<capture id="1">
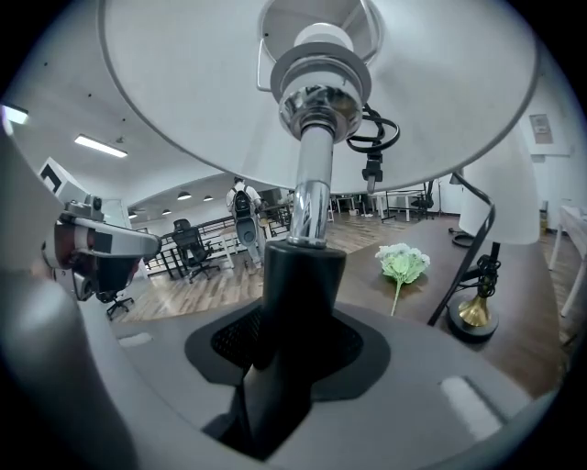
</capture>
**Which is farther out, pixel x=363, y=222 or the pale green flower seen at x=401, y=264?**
pixel x=363, y=222

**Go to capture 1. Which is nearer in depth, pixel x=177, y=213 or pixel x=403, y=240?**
pixel x=403, y=240

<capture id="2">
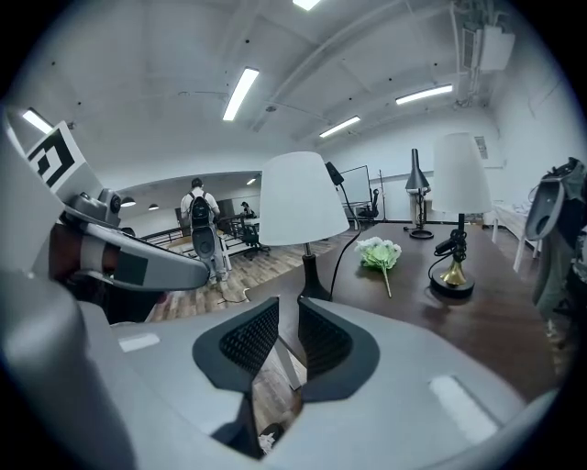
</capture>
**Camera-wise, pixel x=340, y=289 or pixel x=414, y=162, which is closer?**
pixel x=340, y=289

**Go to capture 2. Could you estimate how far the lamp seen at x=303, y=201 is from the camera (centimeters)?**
about 24.5 cm

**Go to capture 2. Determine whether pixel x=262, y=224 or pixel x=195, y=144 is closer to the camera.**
pixel x=262, y=224

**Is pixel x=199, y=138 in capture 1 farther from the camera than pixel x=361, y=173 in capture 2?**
no

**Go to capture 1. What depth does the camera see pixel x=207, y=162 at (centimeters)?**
about 12.3 cm

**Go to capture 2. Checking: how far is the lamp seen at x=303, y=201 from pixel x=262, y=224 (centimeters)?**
about 10.1 cm

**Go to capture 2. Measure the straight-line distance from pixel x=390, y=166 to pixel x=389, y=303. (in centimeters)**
about 421.1 cm

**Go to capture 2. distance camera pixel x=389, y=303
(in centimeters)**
about 27.9 cm

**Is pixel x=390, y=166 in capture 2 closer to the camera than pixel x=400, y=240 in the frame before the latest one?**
no

